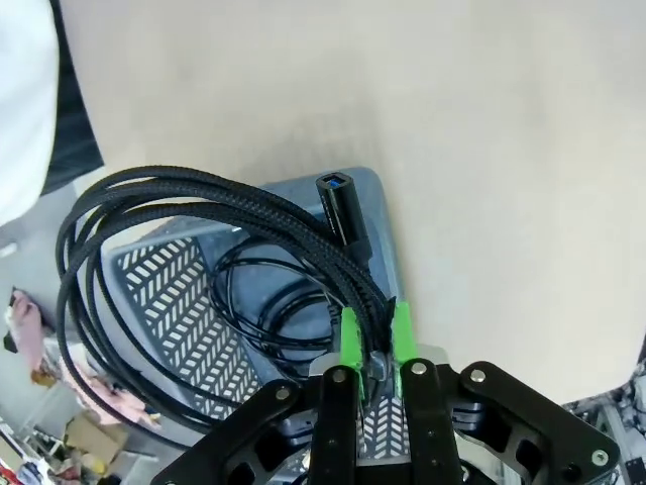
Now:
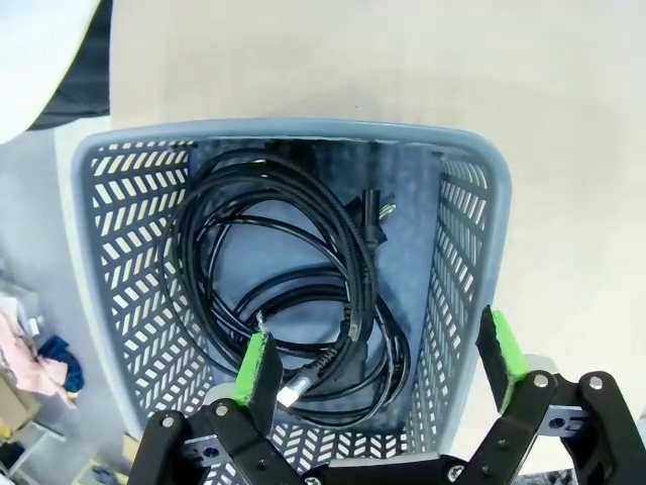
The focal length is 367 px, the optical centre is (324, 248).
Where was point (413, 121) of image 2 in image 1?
[346, 150]
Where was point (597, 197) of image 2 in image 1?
[529, 166]
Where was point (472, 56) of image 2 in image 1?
[379, 80]
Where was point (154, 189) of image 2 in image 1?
[170, 257]
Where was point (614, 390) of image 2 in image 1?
on the gripper
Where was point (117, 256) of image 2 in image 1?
[157, 314]
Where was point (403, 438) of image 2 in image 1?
hidden
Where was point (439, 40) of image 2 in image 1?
[347, 77]
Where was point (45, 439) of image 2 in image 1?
[139, 463]
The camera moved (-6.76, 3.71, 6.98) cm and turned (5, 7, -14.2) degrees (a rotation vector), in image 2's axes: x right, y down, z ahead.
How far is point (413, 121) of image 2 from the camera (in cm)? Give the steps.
Same point in image 1: (346, 150)
Lens distortion: too large to triangulate
Depth ≈ 25.4 cm
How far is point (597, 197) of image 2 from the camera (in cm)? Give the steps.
Same point in image 1: (529, 166)
Lens distortion: too large to triangulate
Depth ≈ 24.0 cm
